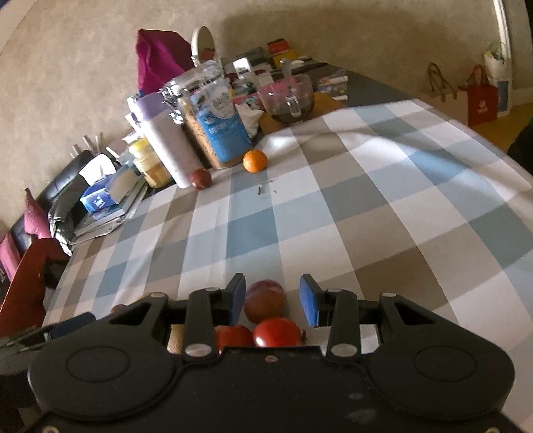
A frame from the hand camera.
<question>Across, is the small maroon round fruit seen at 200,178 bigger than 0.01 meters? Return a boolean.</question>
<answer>true</answer>
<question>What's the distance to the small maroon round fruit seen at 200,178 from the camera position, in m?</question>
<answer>0.400 meters</answer>
